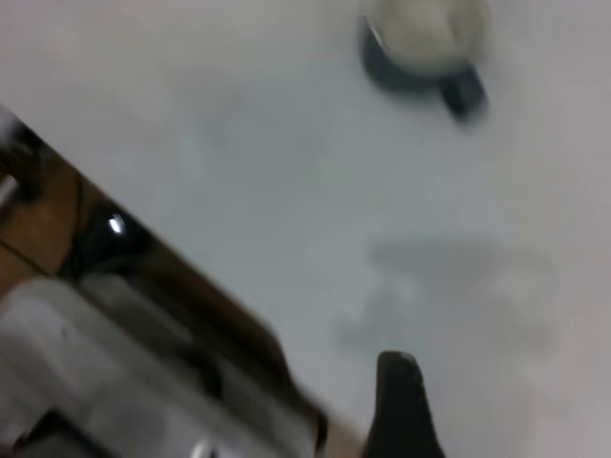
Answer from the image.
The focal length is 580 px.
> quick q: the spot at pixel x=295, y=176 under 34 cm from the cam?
No.
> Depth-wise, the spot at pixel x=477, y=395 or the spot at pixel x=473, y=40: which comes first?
The spot at pixel x=473, y=40.
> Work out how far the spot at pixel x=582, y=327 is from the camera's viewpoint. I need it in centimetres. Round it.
45 cm.
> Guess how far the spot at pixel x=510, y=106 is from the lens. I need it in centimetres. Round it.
47 cm.
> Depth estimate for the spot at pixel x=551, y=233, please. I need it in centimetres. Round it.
46 cm.
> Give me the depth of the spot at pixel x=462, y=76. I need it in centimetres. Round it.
40 cm.
